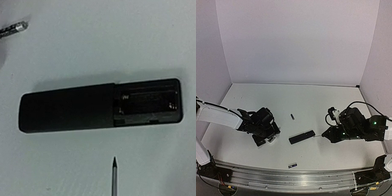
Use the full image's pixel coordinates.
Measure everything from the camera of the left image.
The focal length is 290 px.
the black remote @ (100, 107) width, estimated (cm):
4
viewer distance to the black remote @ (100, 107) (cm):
25
